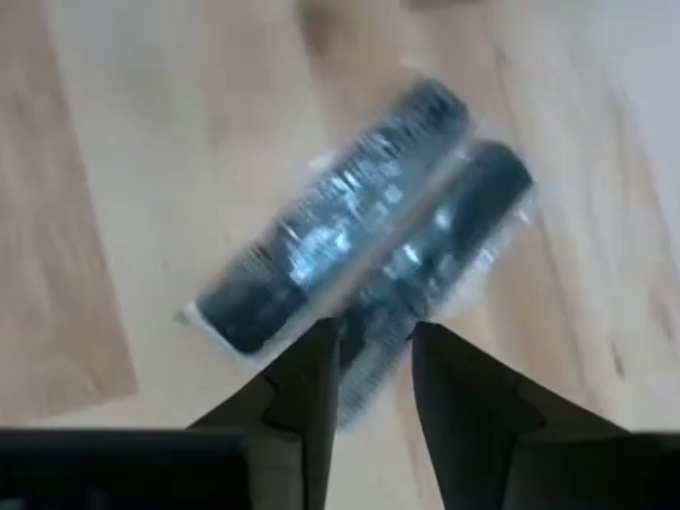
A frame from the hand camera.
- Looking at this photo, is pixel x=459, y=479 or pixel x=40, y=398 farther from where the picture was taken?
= pixel x=40, y=398
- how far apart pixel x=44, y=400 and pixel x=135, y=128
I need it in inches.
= 3.9
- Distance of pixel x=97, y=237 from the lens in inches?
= 6.2
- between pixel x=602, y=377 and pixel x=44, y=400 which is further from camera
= pixel x=602, y=377
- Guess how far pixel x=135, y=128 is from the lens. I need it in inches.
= 6.4
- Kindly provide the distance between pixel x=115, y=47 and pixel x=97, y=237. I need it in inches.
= 2.7
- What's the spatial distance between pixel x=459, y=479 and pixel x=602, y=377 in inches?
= 5.5
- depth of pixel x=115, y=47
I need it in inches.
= 6.4
